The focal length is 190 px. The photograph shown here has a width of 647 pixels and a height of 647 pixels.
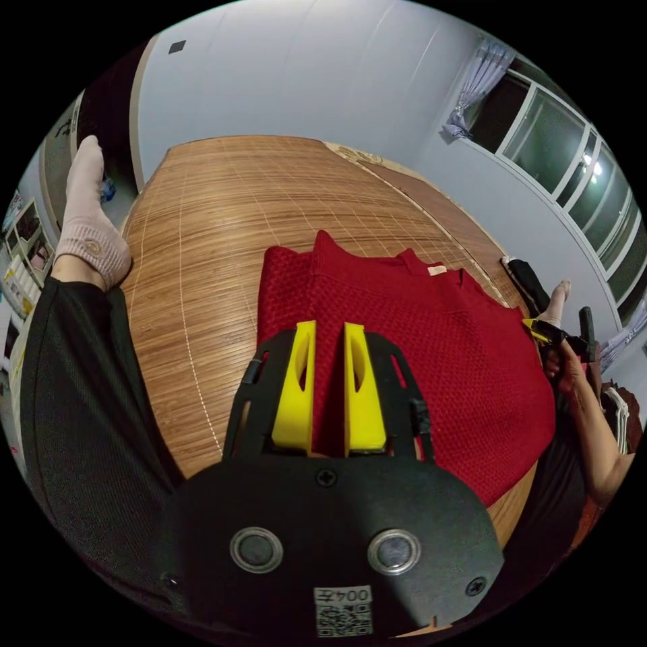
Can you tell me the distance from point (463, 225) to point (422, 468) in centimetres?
106.5

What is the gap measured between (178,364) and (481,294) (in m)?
0.564

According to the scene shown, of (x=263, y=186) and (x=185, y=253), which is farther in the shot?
(x=263, y=186)

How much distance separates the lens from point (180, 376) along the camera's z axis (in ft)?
0.478

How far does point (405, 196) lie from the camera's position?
587 millimetres

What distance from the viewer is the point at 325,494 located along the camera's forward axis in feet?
0.137

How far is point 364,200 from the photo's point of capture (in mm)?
435

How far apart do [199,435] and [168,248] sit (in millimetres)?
256

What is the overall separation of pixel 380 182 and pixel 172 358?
2.728 ft

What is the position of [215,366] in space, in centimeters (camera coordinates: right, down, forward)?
(-10.6, 3.5, 16.1)

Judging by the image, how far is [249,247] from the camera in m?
0.243

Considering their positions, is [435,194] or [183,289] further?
[435,194]

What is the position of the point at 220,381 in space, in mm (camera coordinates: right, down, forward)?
(-98, 48, 157)

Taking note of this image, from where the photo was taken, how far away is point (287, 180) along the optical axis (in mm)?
393

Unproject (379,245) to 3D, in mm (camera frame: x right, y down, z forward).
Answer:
(102, -160, 334)

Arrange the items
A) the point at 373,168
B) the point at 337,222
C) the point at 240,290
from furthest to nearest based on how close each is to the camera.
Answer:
the point at 373,168
the point at 337,222
the point at 240,290

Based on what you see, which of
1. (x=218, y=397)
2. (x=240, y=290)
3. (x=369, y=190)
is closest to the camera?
(x=218, y=397)

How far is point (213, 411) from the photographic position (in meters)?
0.143

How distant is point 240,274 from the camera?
0.713 ft

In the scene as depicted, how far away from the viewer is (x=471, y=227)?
76.4 cm

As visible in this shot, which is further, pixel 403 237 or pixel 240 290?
pixel 403 237

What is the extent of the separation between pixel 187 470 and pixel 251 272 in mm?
226

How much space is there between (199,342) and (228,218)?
228 mm
